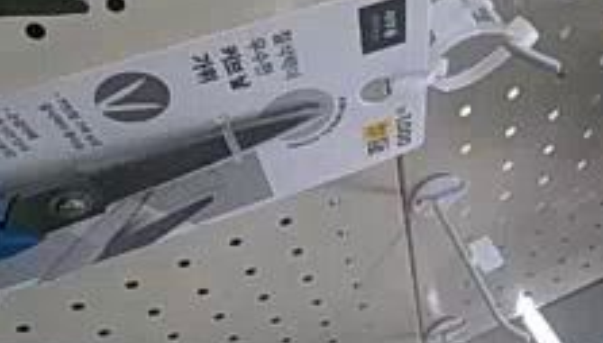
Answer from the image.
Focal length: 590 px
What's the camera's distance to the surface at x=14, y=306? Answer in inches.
Looks like 11.8 in.
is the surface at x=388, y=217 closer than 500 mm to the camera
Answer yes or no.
Yes.
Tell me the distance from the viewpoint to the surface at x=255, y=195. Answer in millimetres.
Close to 187 mm.
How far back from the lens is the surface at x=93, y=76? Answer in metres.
The depth is 0.134 m.
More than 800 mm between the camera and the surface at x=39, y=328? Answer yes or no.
No.
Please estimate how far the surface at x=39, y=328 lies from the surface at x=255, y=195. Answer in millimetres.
~190 mm
